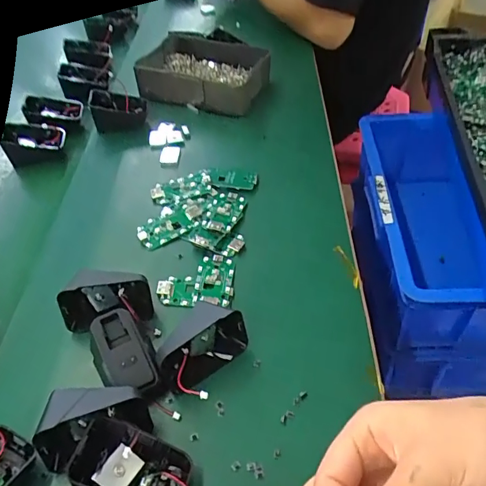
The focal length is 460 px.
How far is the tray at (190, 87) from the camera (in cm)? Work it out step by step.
Edges: (138, 59), (266, 85)
Real size ≈ 18.1 cm
Apparent size = √((266 − 138)² + (85 − 59)²) = 131 px
Depth = focal length × real size / apparent size = 460 × 18.1 / 131 = 63.6 cm
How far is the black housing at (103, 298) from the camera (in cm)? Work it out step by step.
Edges: (58, 306), (150, 288)
Real size ≈ 7.5 cm
Apparent size = √((150 − 58)² + (306 − 288)²) = 94 px
Depth = focal length × real size / apparent size = 460 × 7.5 / 94 = 36.7 cm
